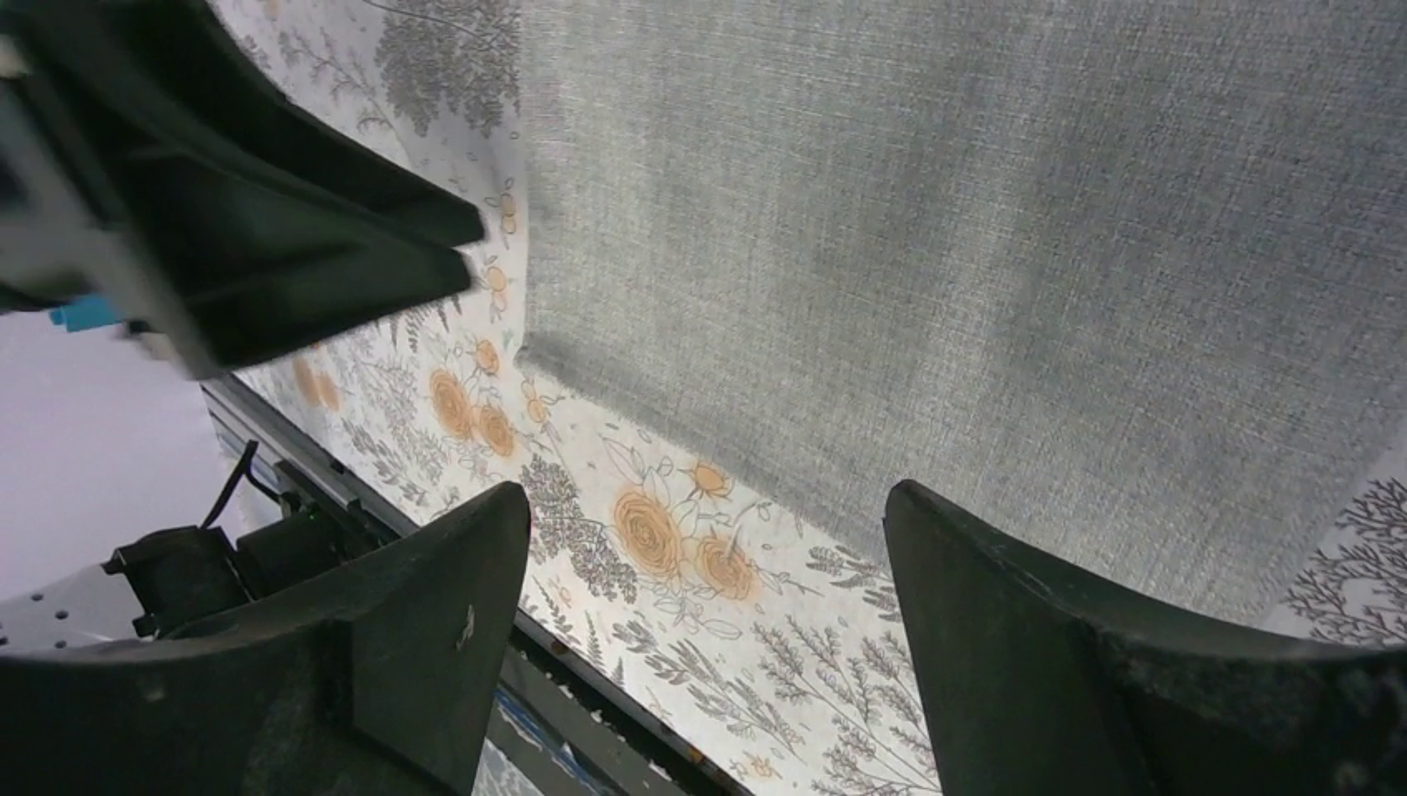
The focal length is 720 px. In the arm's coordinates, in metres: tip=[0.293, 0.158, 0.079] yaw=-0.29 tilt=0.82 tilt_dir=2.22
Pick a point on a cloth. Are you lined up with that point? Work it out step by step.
Cloth: at (969, 247)
Spot straight below the gripper: (881, 389)
Error right in the picture ≈ 0.020 m
Error up in the picture ≈ 0.041 m
Picture right, in the arm's axes = (cos(yaw), sin(yaw)) = (cos(-0.29), sin(-0.29)) = (0.958, -0.286)
Picture up, in the arm's axes = (-sin(yaw), cos(yaw)) = (0.286, 0.958)
Move = error right * picture right + error up * picture up = 0.020 * (0.958, -0.286) + 0.041 * (0.286, 0.958) = (0.031, 0.034) m
New position = tip + move = (0.293, 0.158) + (0.031, 0.034) = (0.324, 0.192) m
Length of the move = sqrt(0.031^2 + 0.034^2) = 0.046 m
Lined up (within 0.02 m)? 0.046 >= 0.02, so no
